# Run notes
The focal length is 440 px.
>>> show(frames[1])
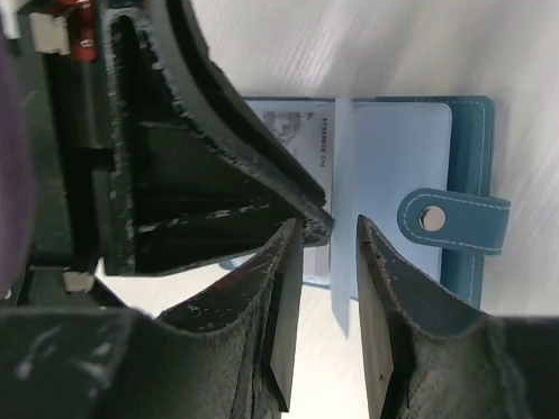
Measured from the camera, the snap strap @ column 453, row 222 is 6.9 inches away.
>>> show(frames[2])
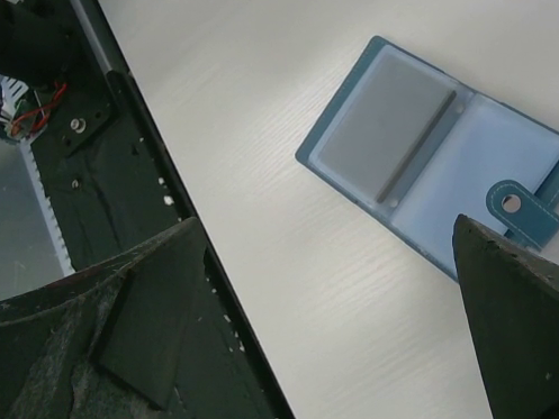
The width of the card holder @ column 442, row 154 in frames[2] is 4.0 inches.
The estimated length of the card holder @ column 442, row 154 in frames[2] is 6.5 inches.
